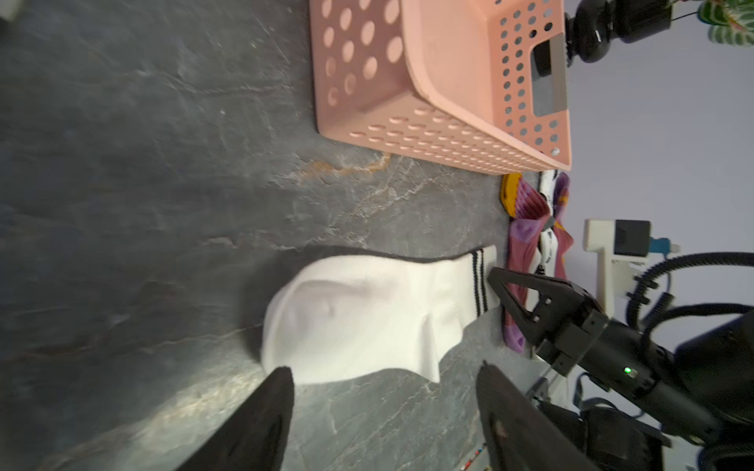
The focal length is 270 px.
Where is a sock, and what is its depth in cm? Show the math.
Location: (365, 314)
Opposite edges: (375, 256), (383, 368)
Span in pixels = √((383 - 375)² + (368 - 256)²) = 112 px
Physical span ≈ 7.7 cm
Distance from the camera = focal length · physical span / span in pixels = 270 · 7.7 / 112 = 18.6 cm
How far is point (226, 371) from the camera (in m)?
0.123
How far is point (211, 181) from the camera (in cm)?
12.1
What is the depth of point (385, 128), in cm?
14.6
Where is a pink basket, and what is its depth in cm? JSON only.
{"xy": [422, 67], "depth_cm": 9.8}
